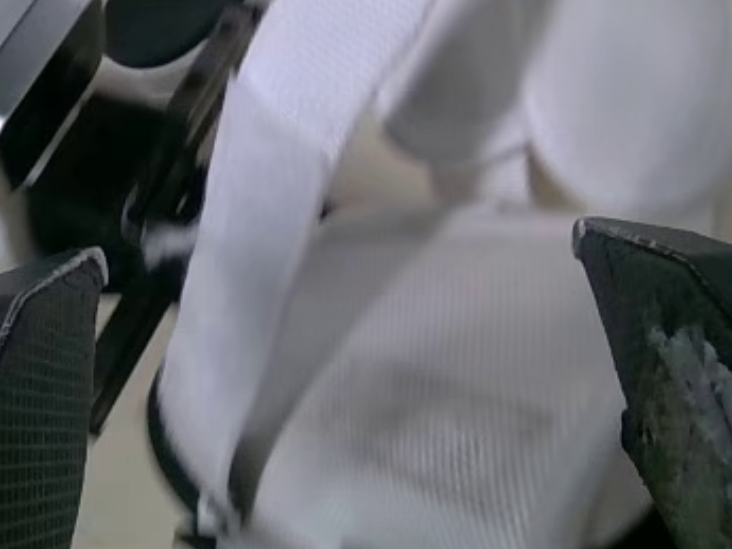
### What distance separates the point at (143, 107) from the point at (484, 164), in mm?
79 millimeters.

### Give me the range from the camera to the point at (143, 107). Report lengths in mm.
186 millimeters.

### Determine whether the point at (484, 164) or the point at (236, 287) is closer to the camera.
The point at (236, 287).

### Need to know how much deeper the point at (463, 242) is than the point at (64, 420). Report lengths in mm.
49 millimeters.

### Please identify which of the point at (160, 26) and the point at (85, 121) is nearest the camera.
The point at (85, 121).

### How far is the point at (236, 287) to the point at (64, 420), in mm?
41 millimeters.

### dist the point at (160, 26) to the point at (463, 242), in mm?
224 millimeters.

